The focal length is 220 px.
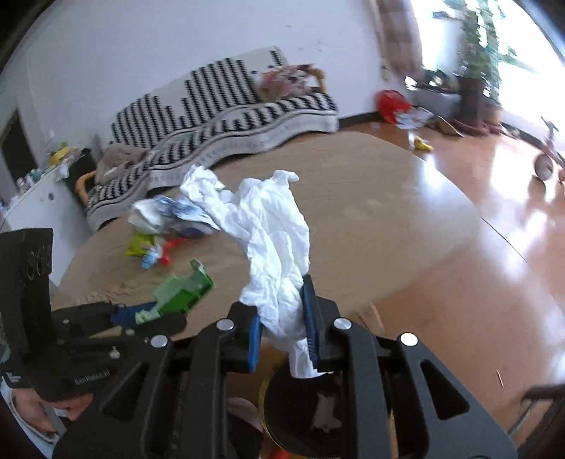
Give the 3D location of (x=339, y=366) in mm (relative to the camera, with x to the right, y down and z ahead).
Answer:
(20, 48, 65)

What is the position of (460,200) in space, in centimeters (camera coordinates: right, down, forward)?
(31.1, -5.5, 28.4)

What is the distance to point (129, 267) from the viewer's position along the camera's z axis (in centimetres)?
38.5

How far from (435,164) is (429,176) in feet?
3.767

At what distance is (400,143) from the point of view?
1.462 metres

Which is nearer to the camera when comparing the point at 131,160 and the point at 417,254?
the point at 417,254

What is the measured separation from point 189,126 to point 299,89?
797 mm

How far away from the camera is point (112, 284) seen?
0.358 metres

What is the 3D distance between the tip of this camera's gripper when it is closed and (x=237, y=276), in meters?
0.184

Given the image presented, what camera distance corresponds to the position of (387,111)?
179.4 centimetres

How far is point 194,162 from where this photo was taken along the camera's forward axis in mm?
1007

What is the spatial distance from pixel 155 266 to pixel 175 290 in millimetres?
258

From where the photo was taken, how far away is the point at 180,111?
1.267m

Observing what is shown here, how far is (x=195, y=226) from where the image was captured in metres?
0.364

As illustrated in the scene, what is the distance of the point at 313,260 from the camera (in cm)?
28.5

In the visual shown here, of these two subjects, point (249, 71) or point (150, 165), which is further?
point (249, 71)

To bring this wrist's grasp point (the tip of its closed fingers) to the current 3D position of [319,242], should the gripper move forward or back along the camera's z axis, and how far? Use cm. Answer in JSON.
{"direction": "forward", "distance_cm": 17.7}

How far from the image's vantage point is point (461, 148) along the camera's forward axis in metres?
1.260

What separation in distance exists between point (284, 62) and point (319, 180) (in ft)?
4.793

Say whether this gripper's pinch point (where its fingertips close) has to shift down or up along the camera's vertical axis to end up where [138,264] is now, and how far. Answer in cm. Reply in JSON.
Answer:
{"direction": "down", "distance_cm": 3.4}

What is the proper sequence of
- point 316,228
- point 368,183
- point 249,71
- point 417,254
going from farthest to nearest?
point 249,71, point 368,183, point 316,228, point 417,254

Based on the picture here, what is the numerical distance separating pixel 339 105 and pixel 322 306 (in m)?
2.164

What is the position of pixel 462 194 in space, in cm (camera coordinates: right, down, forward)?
(32.7, -6.9, 29.3)

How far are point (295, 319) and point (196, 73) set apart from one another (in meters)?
1.771

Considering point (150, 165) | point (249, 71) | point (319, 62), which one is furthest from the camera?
point (319, 62)

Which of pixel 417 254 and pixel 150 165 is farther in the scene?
pixel 150 165

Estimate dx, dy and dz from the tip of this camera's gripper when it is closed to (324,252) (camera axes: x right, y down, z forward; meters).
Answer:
(0.054, -0.008, 0.160)
